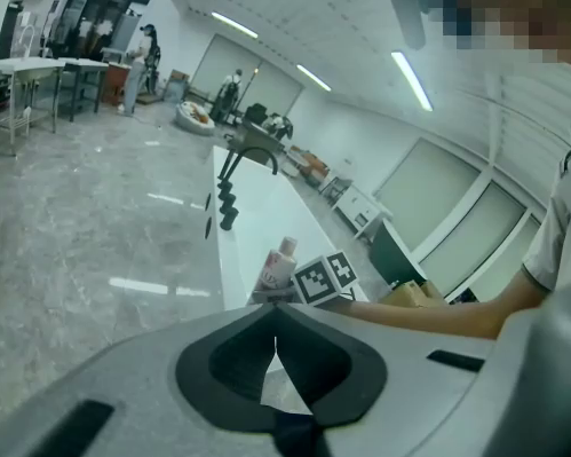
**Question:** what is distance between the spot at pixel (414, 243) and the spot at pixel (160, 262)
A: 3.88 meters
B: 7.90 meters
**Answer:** A

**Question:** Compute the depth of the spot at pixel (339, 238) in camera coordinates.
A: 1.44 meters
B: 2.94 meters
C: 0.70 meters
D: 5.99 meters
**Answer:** B

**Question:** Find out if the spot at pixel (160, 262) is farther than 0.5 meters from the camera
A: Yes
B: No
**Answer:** A

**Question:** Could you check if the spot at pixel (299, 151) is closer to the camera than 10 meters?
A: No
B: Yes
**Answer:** B

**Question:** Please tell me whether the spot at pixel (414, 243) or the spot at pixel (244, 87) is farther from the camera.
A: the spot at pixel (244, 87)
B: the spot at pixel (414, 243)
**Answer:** A

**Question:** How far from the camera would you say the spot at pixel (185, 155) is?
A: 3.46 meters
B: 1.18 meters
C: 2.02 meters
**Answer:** C

